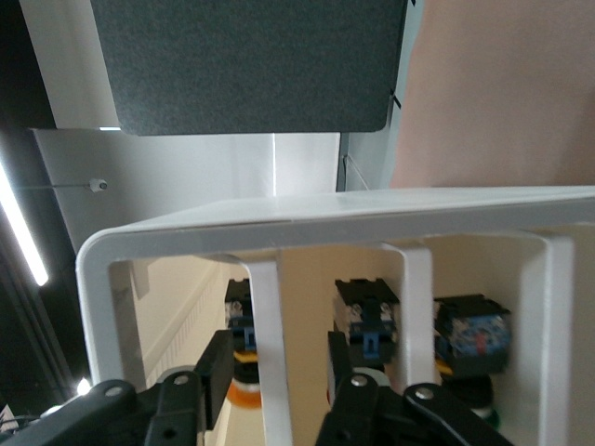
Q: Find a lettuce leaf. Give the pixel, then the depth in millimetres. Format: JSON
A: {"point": null, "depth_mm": null}
Q: Which is the more faraway one, the spot at pixel x=556, y=213 or the can at x=487, y=241? Format: JSON
A: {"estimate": null}
Q: how far is the spot at pixel x=164, y=413 from the spot at pixel x=378, y=290 in real life
Use millimetres. Format: JSON
A: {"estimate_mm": 136}
Q: please estimate depth for the button at x=244, y=392
Use millimetres. Format: JSON
A: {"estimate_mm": 227}
Q: Say which is nearer to the lens: the spot at pixel x=297, y=358 or the spot at pixel x=187, y=244. Format: JSON
A: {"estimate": "spot at pixel x=187, y=244"}
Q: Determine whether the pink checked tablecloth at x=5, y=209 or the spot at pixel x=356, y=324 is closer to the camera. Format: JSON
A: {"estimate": null}
